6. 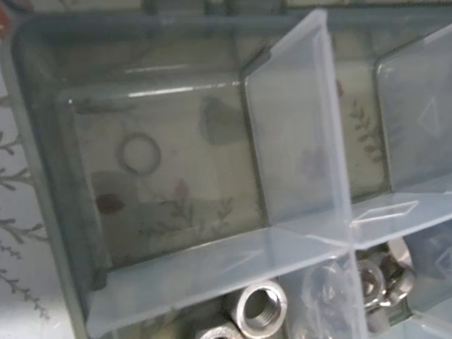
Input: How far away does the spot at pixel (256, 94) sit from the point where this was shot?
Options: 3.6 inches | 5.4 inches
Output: 5.4 inches
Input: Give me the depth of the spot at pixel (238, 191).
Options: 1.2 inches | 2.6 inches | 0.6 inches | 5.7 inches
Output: 5.7 inches
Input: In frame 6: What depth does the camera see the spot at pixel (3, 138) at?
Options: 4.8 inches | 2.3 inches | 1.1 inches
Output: 4.8 inches
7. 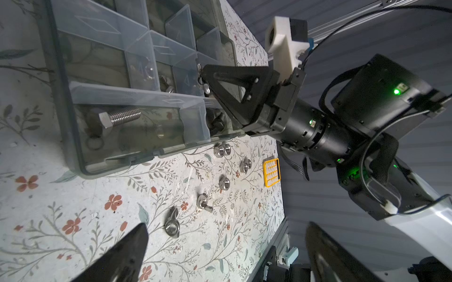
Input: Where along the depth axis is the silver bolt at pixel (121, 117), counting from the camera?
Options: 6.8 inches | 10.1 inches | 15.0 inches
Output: 6.8 inches
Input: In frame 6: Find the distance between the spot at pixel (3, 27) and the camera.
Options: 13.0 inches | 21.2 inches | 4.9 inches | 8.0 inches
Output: 4.9 inches
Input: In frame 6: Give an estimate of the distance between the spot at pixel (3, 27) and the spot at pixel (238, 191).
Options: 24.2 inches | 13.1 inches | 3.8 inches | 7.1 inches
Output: 3.8 inches
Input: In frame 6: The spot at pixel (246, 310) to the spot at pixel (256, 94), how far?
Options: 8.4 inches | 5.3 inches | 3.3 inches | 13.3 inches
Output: 3.3 inches
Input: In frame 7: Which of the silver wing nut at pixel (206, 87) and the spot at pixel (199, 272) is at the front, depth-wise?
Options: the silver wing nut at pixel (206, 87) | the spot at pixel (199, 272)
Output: the silver wing nut at pixel (206, 87)
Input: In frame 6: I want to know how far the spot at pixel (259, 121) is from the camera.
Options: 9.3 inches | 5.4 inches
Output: 5.4 inches
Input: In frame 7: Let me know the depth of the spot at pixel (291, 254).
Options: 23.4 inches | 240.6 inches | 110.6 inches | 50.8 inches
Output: 23.4 inches
